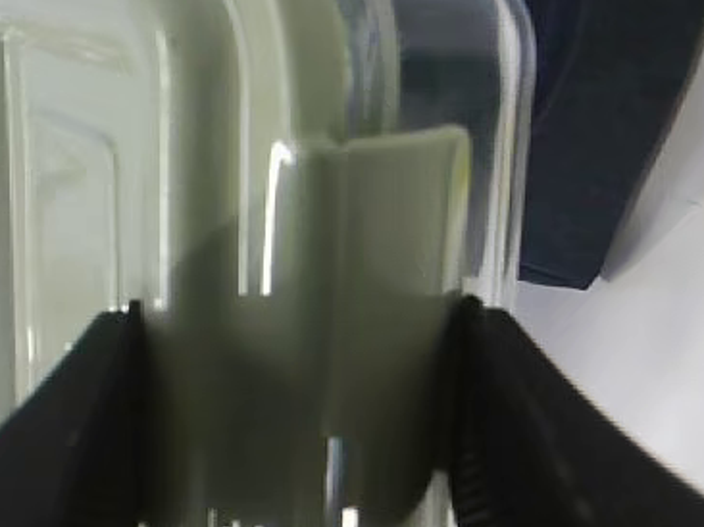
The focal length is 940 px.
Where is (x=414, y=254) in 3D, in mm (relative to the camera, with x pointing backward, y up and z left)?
(-104, 1, -7)

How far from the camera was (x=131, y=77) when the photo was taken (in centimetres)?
10.9

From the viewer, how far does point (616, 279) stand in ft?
1.285

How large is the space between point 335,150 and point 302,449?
3.3 centimetres

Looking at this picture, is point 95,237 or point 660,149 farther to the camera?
point 660,149

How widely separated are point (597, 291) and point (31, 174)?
301 mm

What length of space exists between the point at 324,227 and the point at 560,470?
3.2cm

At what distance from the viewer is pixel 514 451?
3.51 inches

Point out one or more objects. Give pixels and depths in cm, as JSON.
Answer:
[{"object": "lunch box", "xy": [208, 183], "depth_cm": 10.1}]

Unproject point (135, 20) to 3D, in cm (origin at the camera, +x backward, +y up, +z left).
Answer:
(-10.3, 2.7, 2.4)

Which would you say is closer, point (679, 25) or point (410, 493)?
point (410, 493)

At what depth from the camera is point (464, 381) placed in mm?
106

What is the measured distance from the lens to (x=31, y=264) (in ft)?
0.474

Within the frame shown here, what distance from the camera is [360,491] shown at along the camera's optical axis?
108 mm

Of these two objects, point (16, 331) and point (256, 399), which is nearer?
point (256, 399)

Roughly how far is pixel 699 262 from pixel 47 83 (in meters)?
0.287

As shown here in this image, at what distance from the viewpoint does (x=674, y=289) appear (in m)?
0.368

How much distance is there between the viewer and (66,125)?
0.420 ft
